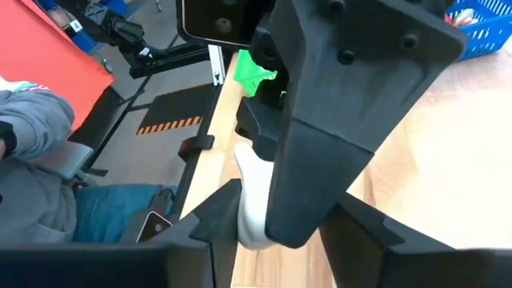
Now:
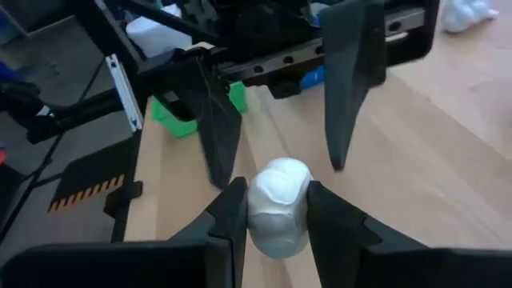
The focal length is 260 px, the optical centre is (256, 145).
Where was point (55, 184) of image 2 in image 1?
[144, 112]
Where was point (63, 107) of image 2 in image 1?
[159, 50]
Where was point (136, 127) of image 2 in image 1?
[217, 81]
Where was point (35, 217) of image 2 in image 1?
[126, 136]
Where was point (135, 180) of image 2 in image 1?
[208, 133]
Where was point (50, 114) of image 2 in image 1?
[149, 54]
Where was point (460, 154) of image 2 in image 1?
out of view
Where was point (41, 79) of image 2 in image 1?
[145, 15]
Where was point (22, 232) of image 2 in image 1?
[116, 146]
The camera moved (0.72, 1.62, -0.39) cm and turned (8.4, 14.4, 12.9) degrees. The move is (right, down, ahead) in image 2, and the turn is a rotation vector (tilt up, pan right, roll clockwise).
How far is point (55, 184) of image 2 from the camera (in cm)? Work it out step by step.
In image 1: (144, 112)
Lens distortion: small
Corrected for the turn = (144, 112) rotated by (-8.4, -14.4, -12.9) degrees = (55, 186)
Shift in y = 186 - 184 = 2 px, too small to triangulate
Depth by eye ~ 189.6 cm
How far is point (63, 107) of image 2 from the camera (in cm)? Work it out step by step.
In image 1: (159, 50)
Lens distortion: small
Corrected for the turn = (159, 50) rotated by (-8.4, -14.4, -12.9) degrees = (63, 115)
Shift in y = 115 - 107 = 8 px, too small to triangulate
Depth by eye ~ 57.5 cm
